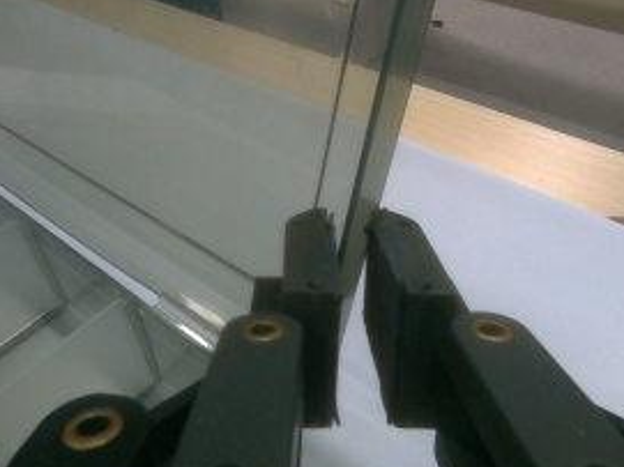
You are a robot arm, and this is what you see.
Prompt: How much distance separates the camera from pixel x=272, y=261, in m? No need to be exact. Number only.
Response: 0.12

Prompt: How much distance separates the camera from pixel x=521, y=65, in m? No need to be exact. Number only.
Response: 1.91

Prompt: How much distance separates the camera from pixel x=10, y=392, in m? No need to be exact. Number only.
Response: 0.11

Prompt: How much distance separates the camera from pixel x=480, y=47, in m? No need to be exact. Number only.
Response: 2.03

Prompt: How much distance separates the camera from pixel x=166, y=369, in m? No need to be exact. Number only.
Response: 0.15

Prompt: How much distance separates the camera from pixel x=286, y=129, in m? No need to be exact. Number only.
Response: 0.10

